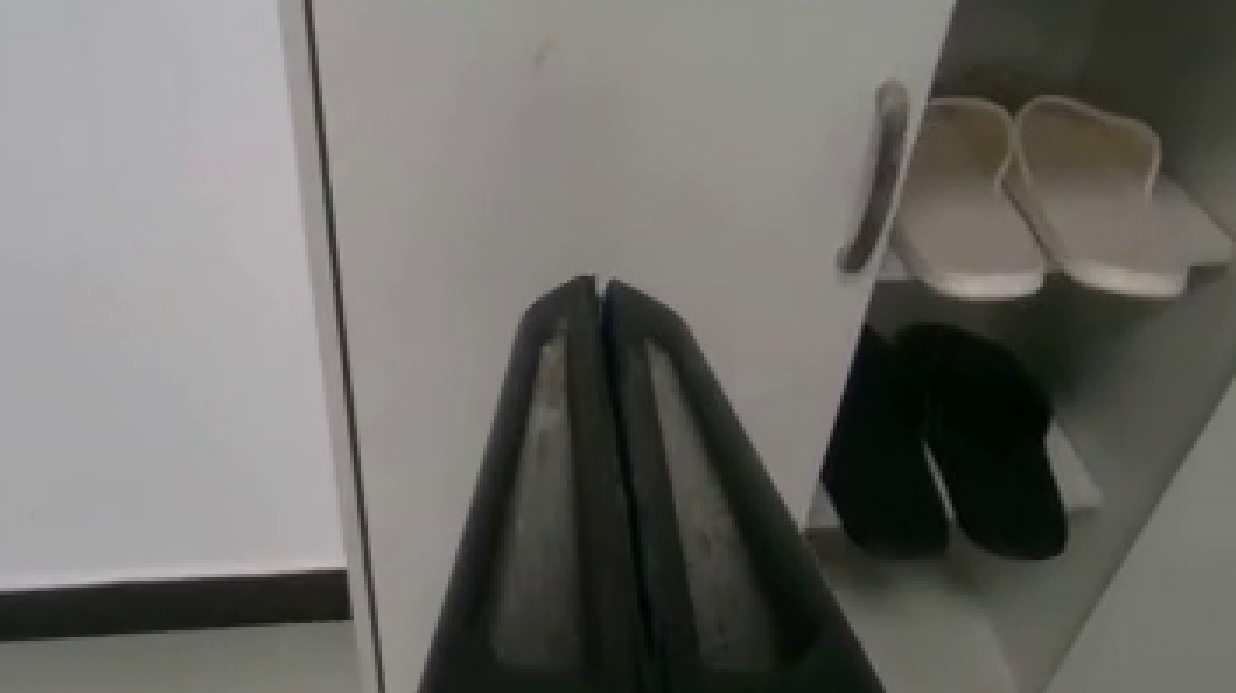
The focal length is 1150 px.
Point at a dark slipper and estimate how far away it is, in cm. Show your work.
Location: (989, 411)
Edge pixels: (934, 457), (1048, 423)
Span in the image = √((1048 - 934)² + (457 - 423)²) = 119 px
Actual span ≈ 8.1 cm
Distance = focal length × actual span / span in the image = 1150 × 8.1 / 119 = 78.3 cm
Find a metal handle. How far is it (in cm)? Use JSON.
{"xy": [856, 250], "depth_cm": 46.7}
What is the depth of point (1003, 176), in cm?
61.0
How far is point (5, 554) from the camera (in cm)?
92.3
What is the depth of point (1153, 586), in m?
0.671
